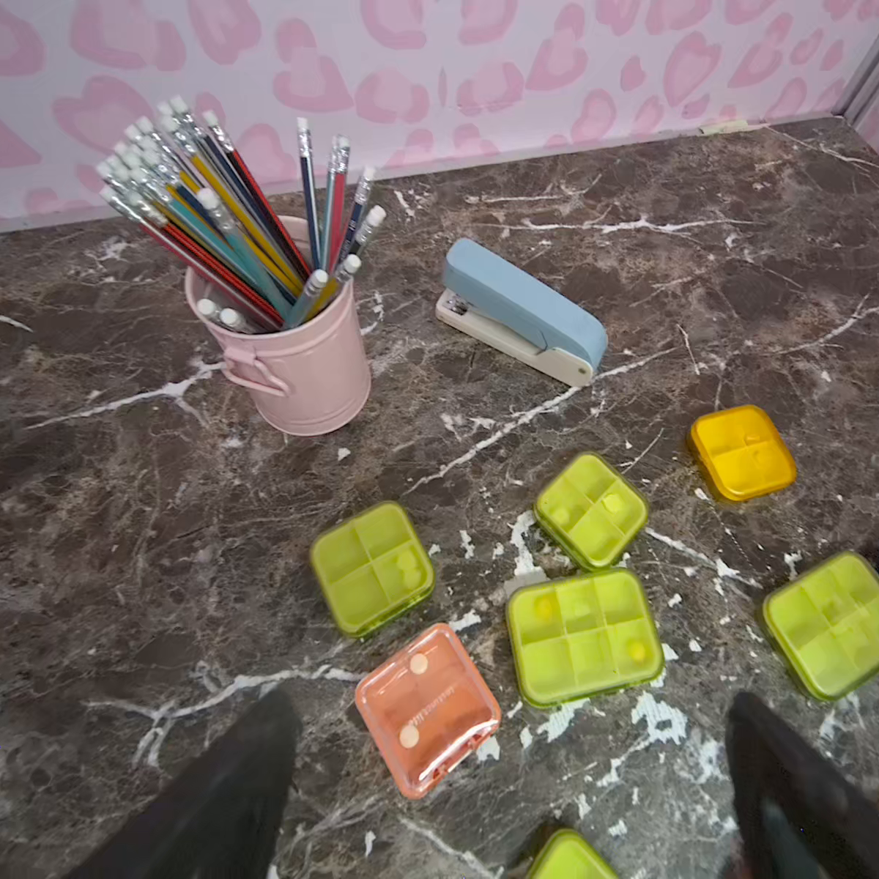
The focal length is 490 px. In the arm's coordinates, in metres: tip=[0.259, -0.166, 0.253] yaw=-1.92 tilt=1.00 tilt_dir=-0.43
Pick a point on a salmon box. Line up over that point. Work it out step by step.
Salmon box: pixel (425, 707)
Spot straight below the gripper: (465, 736)
Offset right in the picture ~ -0.024 m
Offset up in the picture ~ 0.015 m
Picture right, in the arm's axes = (cos(yaw), sin(yaw)) = (cos(-1.92), sin(-1.92)) = (-0.342, -0.940)
Picture up, in the arm's axes = (-sin(yaw), cos(yaw)) = (0.940, -0.342)
Move = offset right * picture right + offset up * picture up = -0.024 * (-0.342, -0.940) + 0.015 * (0.940, -0.342) = (0.022, 0.017) m
New position = tip + move = (0.259, -0.166) + (0.022, 0.017) = (0.281, -0.149) m
Distance to move = sqrt(0.022**2 + 0.017**2) = 0.028 m
Lined up already (within 0.02 m)? 0.028 >= 0.02, so no
